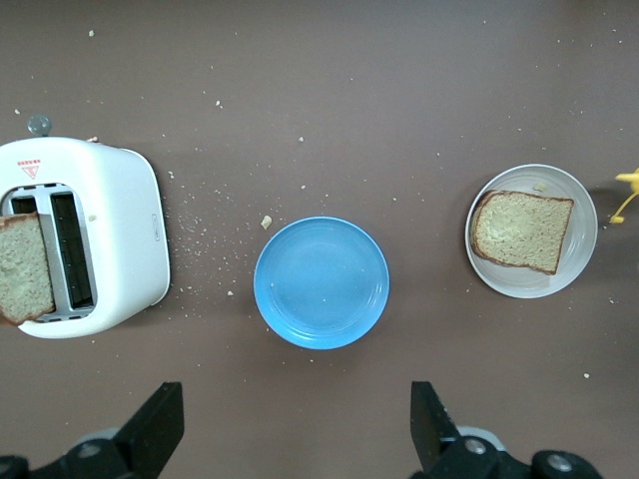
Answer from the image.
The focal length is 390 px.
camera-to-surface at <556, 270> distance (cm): 58.0
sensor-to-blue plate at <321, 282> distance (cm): 58.5
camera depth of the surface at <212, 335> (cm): 59.7
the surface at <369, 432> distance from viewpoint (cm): 61.7
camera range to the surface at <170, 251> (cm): 58.1
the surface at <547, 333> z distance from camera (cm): 60.6
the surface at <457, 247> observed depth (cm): 58.9
